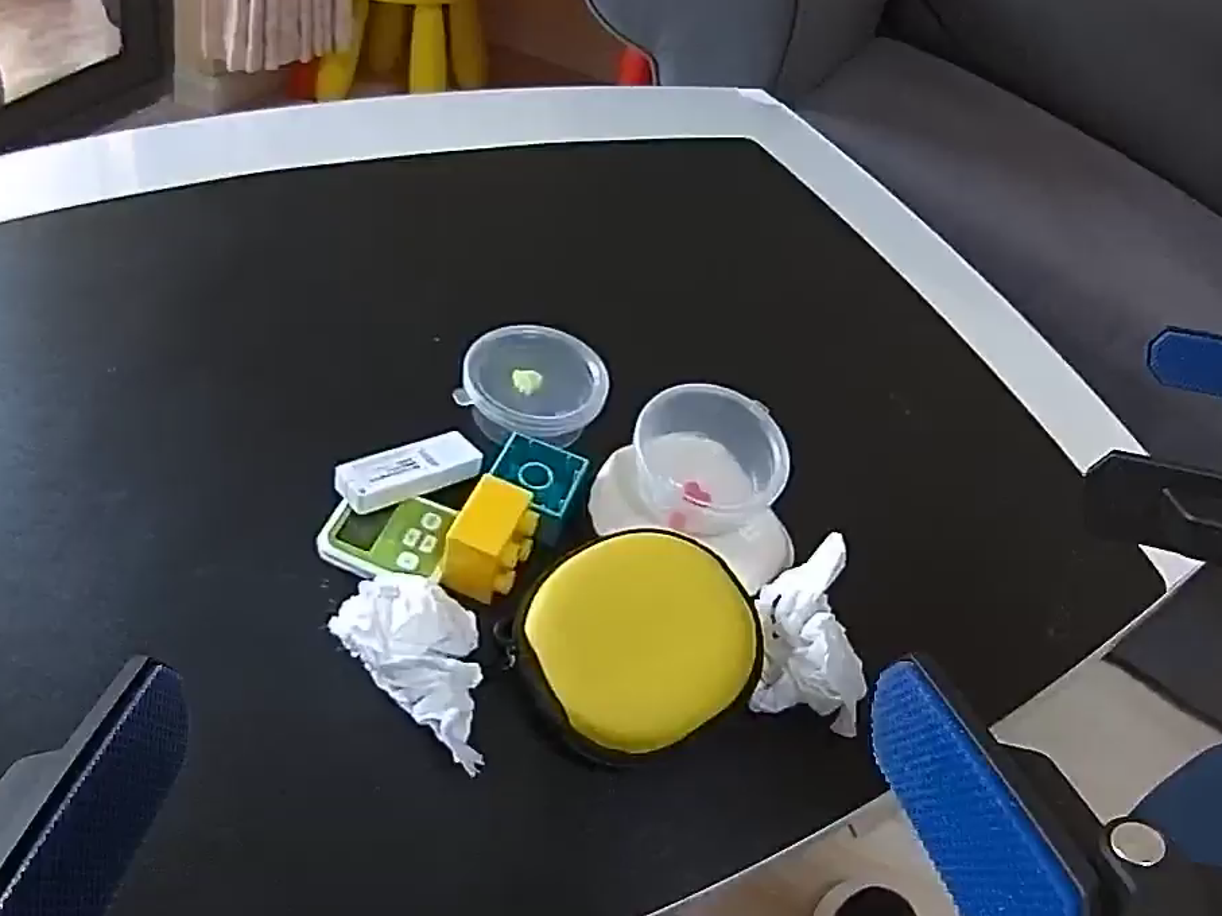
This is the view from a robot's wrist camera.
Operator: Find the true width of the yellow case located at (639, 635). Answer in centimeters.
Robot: 7.4
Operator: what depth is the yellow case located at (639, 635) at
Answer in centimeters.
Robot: 25.0
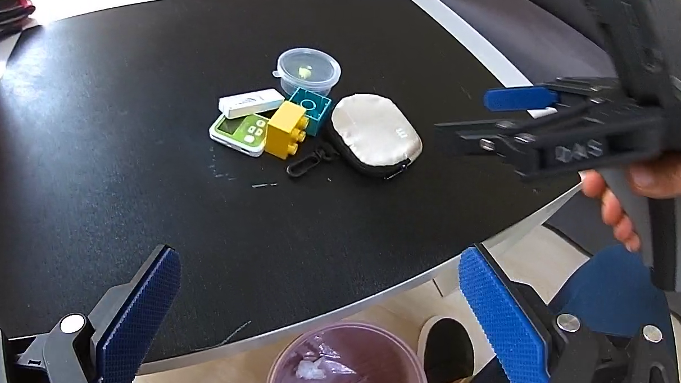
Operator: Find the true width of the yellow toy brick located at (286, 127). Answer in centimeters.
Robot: 2.9
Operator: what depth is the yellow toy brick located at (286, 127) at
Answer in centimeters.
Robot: 25.1
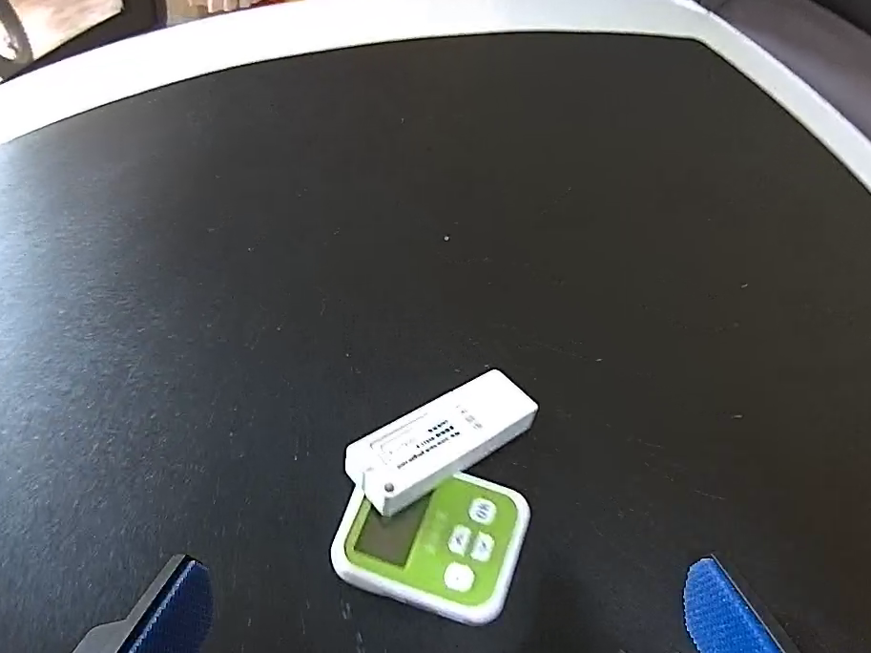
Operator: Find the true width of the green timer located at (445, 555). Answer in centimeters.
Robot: 4.7
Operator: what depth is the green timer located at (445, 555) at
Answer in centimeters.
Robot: 15.0
